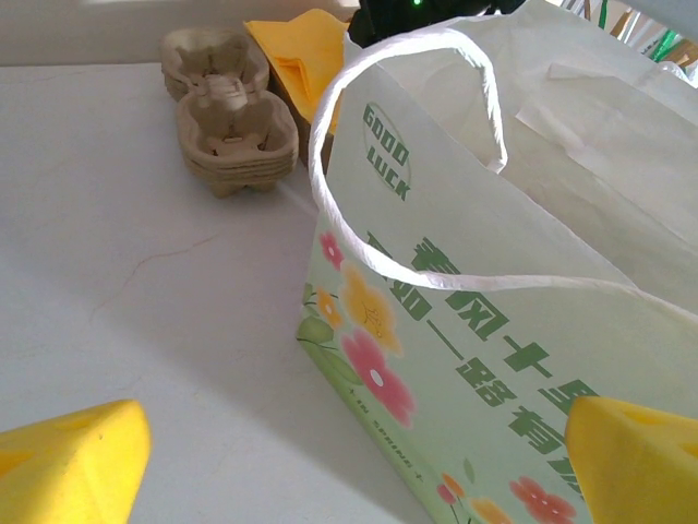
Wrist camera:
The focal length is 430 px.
Quick one: the spot at (x=648, y=199) or the spot at (x=304, y=189), which is farther out from the camera? The spot at (x=304, y=189)
So how far away from us is the spot at (x=262, y=57) in this picture? ~0.46 m
What's the camera's distance to the spot at (x=125, y=44)? ~0.53 m
What's the as-the-crow-flies distance from the spot at (x=648, y=199) to the spot at (x=263, y=219)? ~0.32 m
What distance separates the spot at (x=554, y=328) from the camera? ~0.13 m
how far is the spot at (x=304, y=189) from the spot at (x=194, y=218) in real life ~0.12 m
Looking at this photo, what's the depth of the spot at (x=263, y=219)? ~0.42 m
Range to the spot at (x=194, y=218)? ~0.41 m
